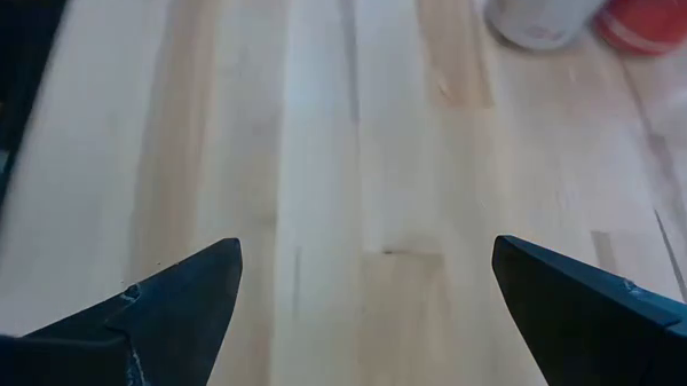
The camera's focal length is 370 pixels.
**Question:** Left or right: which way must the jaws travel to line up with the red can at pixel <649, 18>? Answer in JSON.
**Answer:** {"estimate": "right"}

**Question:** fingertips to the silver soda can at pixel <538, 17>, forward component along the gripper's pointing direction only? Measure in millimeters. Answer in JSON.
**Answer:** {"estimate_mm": 154}

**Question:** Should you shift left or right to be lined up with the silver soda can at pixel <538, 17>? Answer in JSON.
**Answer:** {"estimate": "right"}

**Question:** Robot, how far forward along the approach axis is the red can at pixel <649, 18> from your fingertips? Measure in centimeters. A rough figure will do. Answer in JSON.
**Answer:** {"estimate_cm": 16}

